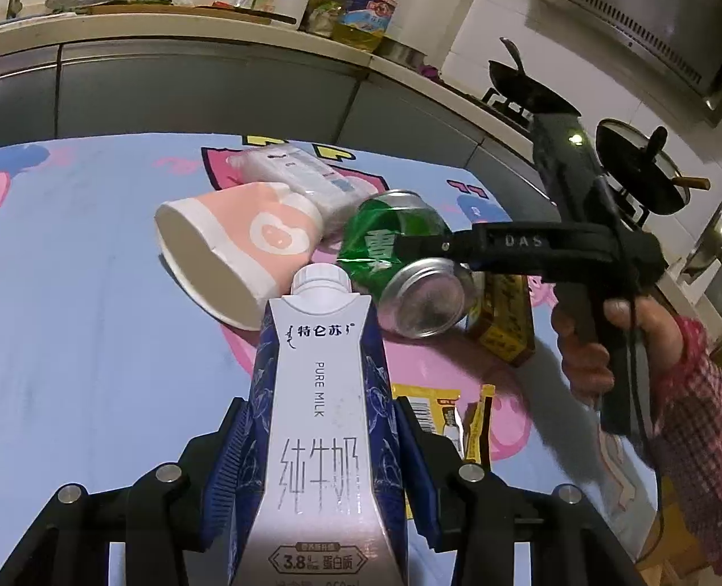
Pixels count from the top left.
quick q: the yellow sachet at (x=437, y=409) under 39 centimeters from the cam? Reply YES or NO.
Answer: YES.
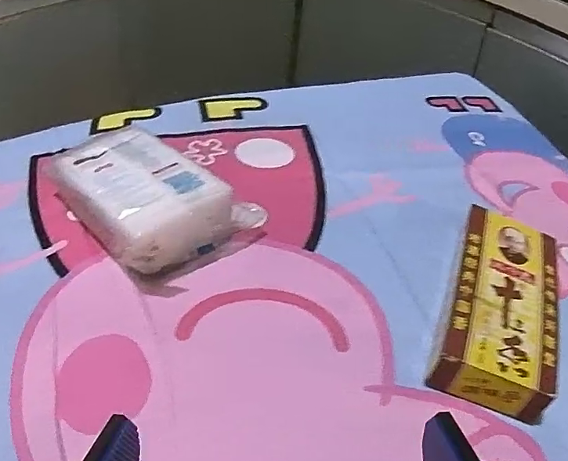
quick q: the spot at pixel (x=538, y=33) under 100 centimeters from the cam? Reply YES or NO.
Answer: YES.
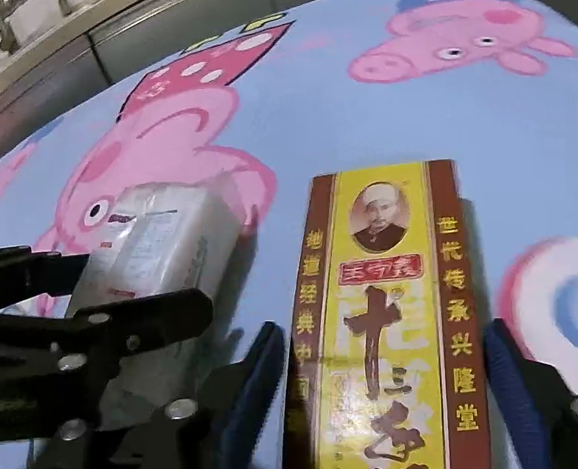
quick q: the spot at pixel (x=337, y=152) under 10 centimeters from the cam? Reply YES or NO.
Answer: NO.
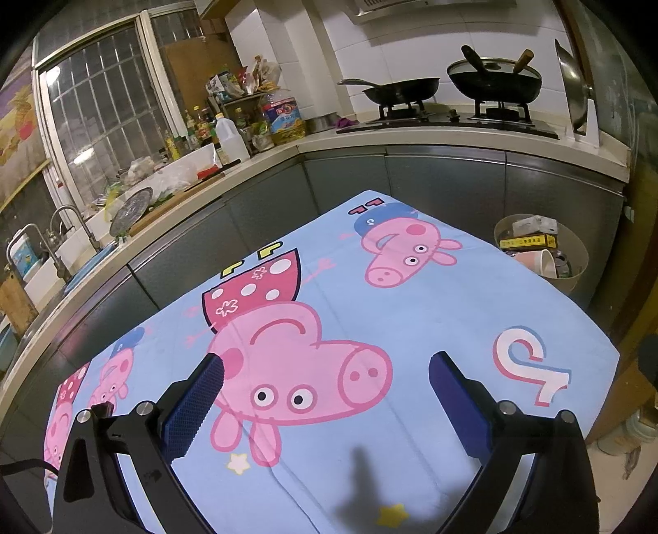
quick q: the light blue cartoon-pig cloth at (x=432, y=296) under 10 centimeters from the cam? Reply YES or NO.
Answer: NO.
